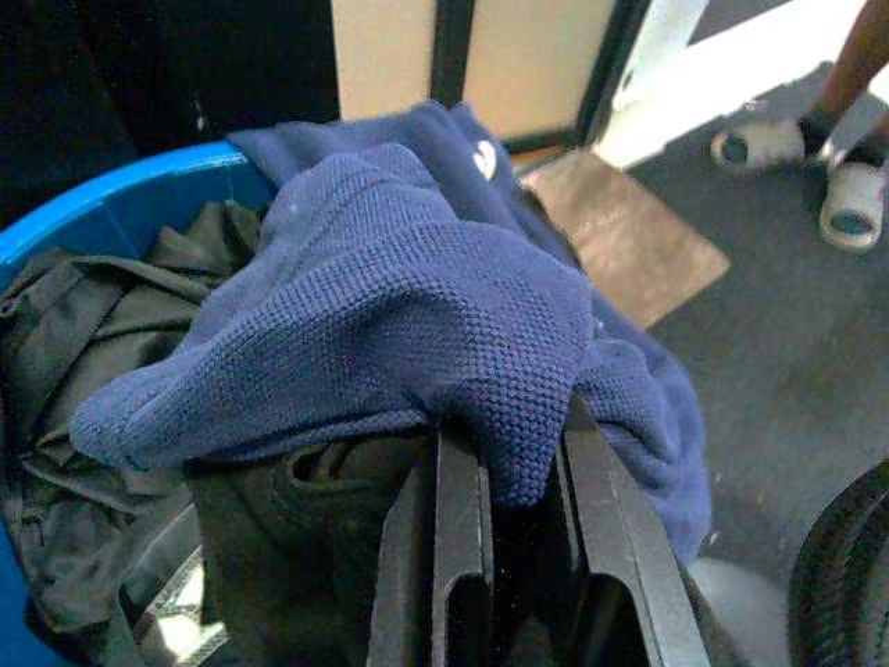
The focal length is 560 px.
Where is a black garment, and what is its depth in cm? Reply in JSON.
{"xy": [85, 320], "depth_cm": 24.3}
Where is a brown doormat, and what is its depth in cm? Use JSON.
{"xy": [649, 263], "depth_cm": 93.3}
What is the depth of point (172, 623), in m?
0.211
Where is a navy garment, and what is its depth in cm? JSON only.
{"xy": [384, 311], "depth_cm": 8.9}
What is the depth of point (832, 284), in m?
0.944
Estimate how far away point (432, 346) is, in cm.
8.4
